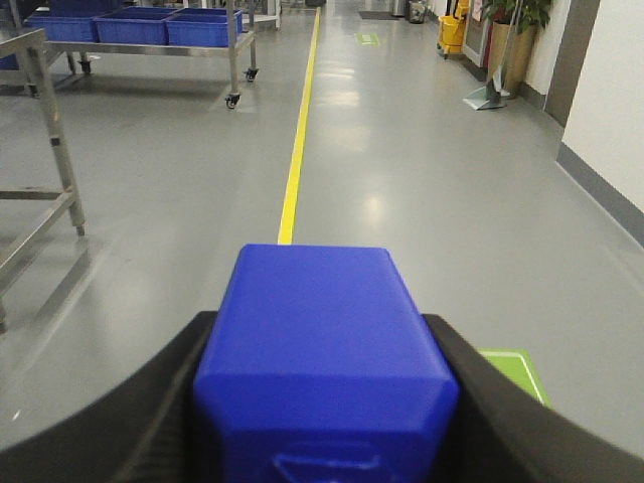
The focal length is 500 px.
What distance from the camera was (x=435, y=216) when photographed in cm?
219.9

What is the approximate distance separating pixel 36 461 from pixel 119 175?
260.6 cm

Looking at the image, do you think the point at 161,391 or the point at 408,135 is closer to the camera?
the point at 161,391

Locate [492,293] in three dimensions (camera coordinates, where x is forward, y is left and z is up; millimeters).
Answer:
(1738, -590, -236)

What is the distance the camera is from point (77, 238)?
1.964 meters

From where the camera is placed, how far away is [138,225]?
2059mm

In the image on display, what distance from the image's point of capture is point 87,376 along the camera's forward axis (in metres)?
1.367

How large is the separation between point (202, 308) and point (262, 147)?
141.6 cm

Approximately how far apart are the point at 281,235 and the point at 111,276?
25.39 inches

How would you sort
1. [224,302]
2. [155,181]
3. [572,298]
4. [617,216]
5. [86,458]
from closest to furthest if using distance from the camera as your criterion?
[86,458]
[224,302]
[572,298]
[617,216]
[155,181]

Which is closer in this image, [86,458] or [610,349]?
[86,458]

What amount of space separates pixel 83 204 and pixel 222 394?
2362 millimetres

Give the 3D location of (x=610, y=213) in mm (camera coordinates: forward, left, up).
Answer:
(2255, -1288, 52)

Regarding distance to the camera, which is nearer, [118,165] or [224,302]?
[224,302]

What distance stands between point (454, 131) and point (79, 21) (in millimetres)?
2552

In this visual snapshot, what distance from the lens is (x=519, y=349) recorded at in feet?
4.936

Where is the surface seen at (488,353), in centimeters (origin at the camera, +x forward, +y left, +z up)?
(135.5, -44.8, -34.7)

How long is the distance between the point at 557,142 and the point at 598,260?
133.2cm

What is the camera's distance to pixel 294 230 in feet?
6.771

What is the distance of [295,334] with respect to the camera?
0.106 m

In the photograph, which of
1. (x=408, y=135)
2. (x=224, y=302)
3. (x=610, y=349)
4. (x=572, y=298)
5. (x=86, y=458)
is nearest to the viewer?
(x=86, y=458)

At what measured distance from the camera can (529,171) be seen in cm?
265.1

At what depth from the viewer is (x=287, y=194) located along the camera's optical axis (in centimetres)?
233.8
